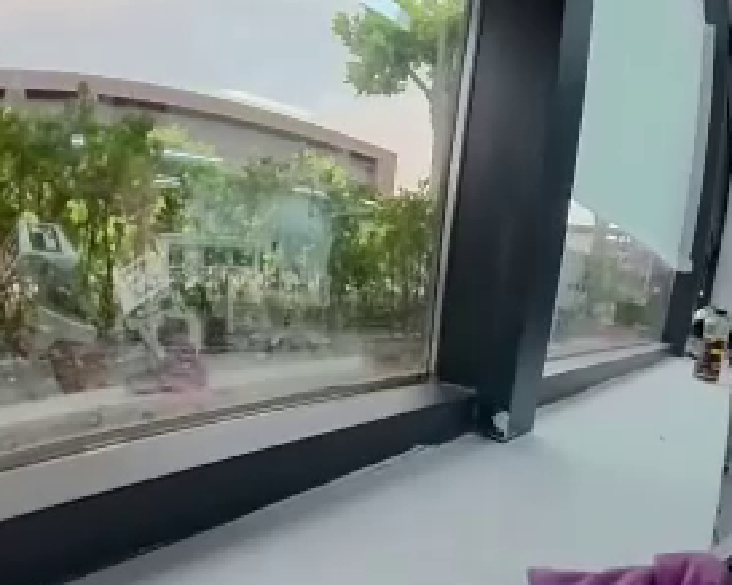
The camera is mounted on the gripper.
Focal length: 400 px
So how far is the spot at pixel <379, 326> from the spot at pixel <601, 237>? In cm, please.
69.0 cm
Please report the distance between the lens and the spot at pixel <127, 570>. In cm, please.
20.1 cm
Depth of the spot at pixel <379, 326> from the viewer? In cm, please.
46.7 cm
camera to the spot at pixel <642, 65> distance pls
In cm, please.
95.5 cm
